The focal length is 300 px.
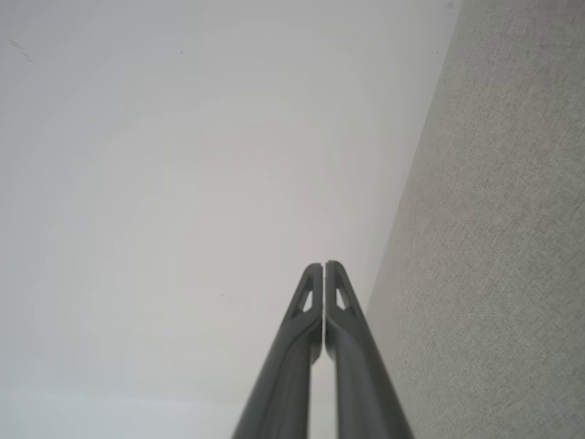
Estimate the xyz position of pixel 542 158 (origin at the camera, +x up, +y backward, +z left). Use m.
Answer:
(0.035, -0.156, -0.142)

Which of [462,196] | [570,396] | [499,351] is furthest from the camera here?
[462,196]

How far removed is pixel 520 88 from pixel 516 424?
0.676ft

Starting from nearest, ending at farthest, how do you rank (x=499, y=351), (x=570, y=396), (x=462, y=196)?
(x=570, y=396) < (x=499, y=351) < (x=462, y=196)

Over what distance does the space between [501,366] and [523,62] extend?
0.640 ft

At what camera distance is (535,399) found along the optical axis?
0.148m

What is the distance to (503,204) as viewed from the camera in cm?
18.4

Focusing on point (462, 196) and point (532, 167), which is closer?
point (532, 167)

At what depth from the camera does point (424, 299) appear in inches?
10.98

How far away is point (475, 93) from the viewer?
0.232 m

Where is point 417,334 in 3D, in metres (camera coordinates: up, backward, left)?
(-0.113, -0.286, -0.123)

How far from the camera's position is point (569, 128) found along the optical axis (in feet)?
0.460

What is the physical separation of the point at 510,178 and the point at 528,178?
0.050 ft

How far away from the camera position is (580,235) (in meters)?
0.131

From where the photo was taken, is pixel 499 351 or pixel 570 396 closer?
pixel 570 396

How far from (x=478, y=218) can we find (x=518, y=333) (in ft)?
0.269

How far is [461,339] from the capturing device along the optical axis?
21.5cm

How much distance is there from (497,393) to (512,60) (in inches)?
8.68

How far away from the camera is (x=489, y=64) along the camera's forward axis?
21.8 centimetres

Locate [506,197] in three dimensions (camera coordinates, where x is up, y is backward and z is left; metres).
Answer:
(0.014, -0.182, -0.138)

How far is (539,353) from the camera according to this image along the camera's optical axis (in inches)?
5.83

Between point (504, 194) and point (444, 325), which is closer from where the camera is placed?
point (504, 194)

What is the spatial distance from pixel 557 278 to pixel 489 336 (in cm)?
6.5
